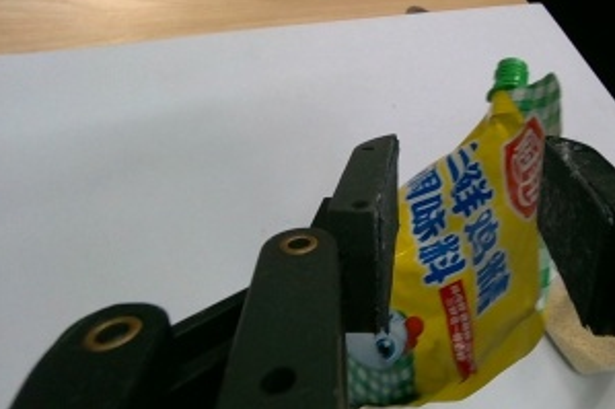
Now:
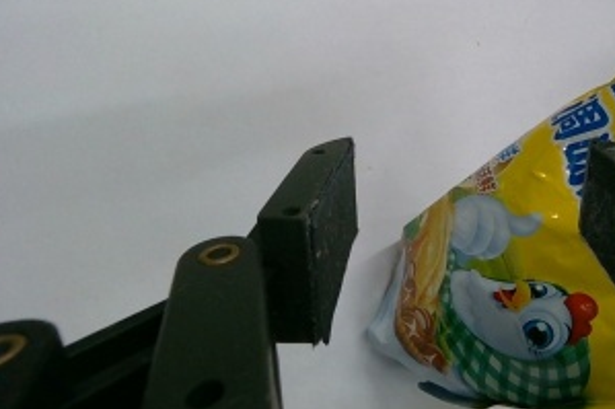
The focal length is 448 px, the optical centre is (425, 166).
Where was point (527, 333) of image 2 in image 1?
[378, 349]
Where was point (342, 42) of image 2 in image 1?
[268, 116]
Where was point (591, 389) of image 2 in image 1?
[417, 387]
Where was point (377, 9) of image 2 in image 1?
[301, 84]
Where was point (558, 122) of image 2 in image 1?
[410, 185]
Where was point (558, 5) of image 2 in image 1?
[474, 63]
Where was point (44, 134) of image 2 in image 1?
[9, 213]
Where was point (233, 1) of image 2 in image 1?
[172, 90]
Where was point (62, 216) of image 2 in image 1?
[23, 278]
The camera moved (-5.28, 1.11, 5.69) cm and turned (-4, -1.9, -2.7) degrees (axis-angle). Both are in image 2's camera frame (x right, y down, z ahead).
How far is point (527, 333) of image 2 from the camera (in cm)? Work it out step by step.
Match in image 1: (378, 349)
Lens distortion: small
Corrected for the turn = (378, 349) rotated by (4, 1.9, 2.7) degrees = (386, 311)
Shift in x = 386 - 527 = -141 px
Pixels from centre = 386 - 425 = -39 px
Depth = (focal length * move right - pixels from centre * move ahead) / shift = (448 * (-5.28) - (-39) * 5.69) / (-141) = (-2365.44 - (-221.91)) / (-141) = -2143.53 / (-141) = 15.2 cm
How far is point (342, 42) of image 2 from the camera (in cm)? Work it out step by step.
Match in image 1: (268, 116)
Lens distortion: small
Corrected for the turn = (268, 116) rotated by (4, 1.9, 2.7) degrees = (286, 78)
Shift in x = 286 - 342 = -56 px
Pixels from centre = 286 - 425 = -139 px
Depth = (focal length * move right - pixels from centre * move ahead) / shift = (448 * (-5.28) - (-139) * 5.69) / (-56) = (-2365.44 - (-790.91)) / (-56) = -1574.53 / (-56) = 28.1 cm
